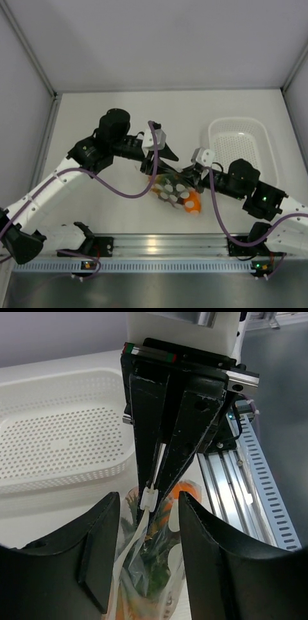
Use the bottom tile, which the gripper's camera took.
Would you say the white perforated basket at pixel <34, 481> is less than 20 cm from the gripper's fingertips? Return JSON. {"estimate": false}
